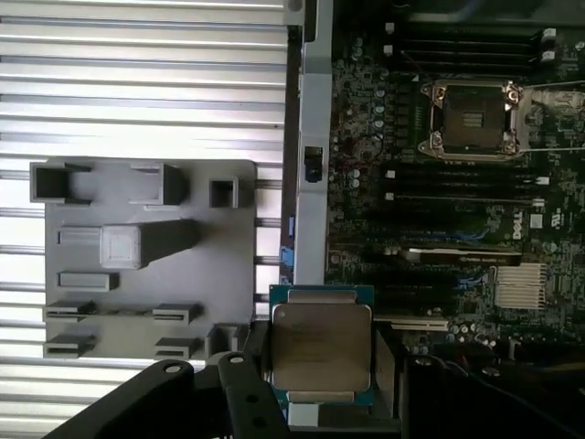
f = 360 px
> Depth of the spot at pixel [261, 422] from the viewer?
Roughly 7.9 centimeters.
> What distance separates the spot at pixel [226, 285] from the camera?
Roughly 37.2 centimeters.
> Is it more than 50 centimeters from the camera to the spot at pixel [232, 344]? (Y/N)
N.
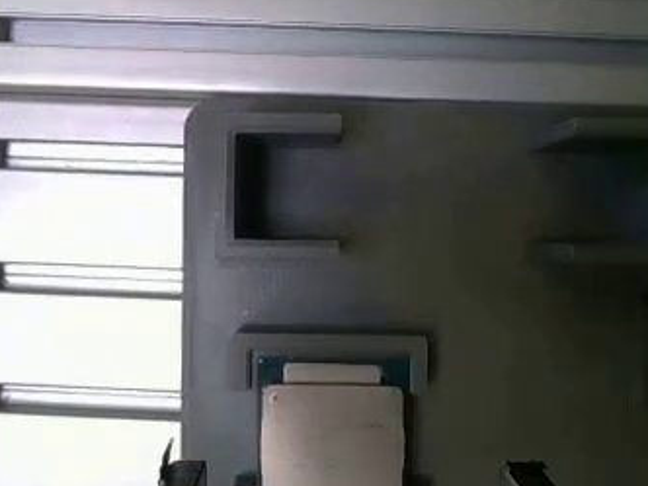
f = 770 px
> Depth of the spot at pixel [323, 303] from the viewer?
Roughly 24.0 centimeters.
> What distance separates the spot at pixel [465, 118] from the camera?
Roughly 24.2 centimeters.
> Is it more than 40 centimeters from the camera to the spot at pixel [496, 170]? (Y/N)
N.
